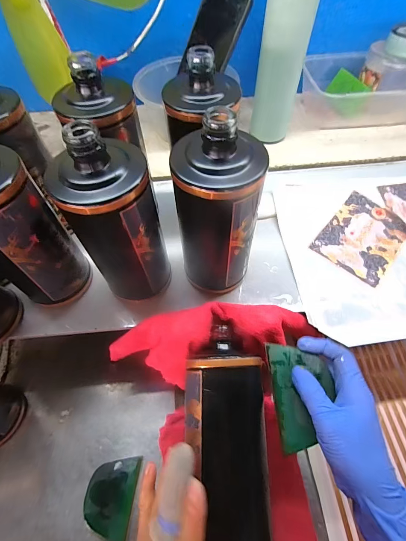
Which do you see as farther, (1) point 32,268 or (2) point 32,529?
(2) point 32,529

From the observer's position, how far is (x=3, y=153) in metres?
0.225

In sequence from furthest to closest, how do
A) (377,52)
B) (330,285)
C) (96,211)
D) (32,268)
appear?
(377,52) > (330,285) > (32,268) > (96,211)

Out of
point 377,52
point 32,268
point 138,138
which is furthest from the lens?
point 377,52

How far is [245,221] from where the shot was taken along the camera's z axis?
0.806 ft

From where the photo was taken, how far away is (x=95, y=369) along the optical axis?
0.408 metres

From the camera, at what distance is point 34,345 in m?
0.429

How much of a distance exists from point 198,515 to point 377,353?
0.348m

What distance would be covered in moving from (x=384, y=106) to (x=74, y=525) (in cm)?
75.1

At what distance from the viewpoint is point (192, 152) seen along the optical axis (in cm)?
22.4

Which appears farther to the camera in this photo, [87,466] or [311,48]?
[311,48]

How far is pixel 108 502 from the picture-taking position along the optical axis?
321 millimetres

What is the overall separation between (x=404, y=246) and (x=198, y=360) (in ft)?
1.041

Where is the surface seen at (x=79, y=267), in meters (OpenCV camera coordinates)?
(-0.146, -0.003, 0.327)

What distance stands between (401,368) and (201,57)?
1.561 ft

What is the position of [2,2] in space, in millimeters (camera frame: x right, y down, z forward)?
(-220, -295, 305)

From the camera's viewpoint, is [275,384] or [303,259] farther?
[303,259]

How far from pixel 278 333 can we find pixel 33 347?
0.371 m

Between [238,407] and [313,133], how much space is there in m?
0.471

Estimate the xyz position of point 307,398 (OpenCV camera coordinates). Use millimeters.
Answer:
(94, 116, 249)

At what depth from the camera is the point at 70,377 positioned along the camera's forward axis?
1.330 feet

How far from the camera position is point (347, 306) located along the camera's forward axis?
32.9 centimetres

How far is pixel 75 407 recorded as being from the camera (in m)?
0.387
